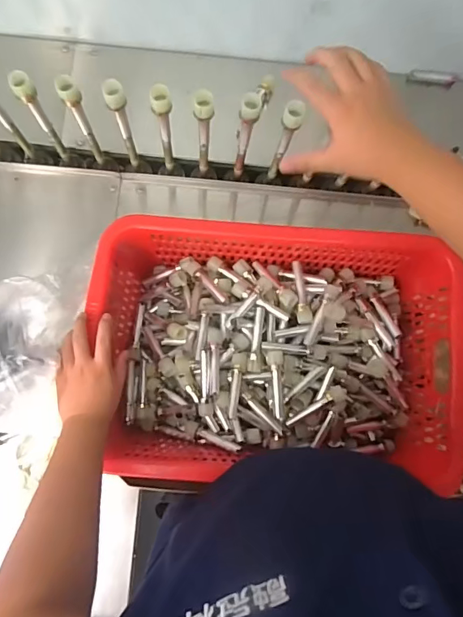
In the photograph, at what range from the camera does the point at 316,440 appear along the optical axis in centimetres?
68.5

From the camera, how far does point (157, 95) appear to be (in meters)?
0.494

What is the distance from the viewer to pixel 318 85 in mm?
440

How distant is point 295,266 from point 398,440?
316 mm

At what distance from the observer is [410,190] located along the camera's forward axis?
0.433m

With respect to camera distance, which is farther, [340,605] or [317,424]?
[317,424]

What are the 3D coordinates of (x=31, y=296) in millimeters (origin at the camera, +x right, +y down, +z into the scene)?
(-276, -17, 607)

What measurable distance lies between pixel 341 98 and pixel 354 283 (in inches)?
13.41

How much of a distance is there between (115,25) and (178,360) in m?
0.532

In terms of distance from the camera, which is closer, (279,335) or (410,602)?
(410,602)

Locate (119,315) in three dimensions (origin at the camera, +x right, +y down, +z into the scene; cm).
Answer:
(-17.7, 1.1, 69.9)

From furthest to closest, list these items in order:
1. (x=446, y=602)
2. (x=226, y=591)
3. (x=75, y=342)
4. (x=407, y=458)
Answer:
(x=407, y=458) → (x=75, y=342) → (x=226, y=591) → (x=446, y=602)

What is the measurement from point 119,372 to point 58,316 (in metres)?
0.115

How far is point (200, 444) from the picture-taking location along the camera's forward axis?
0.676 meters

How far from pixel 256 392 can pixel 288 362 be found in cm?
7.2

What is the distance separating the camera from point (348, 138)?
1.459 feet

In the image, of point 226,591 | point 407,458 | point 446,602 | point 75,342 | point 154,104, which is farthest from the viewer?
point 407,458

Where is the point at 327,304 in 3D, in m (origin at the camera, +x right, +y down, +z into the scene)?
(0.139, -0.005, 0.658)

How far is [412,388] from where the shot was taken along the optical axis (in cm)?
72.4

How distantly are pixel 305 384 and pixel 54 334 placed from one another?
369 mm

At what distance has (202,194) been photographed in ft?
2.381

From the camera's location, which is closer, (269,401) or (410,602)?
(410,602)

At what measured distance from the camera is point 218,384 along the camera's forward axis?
66.1 cm
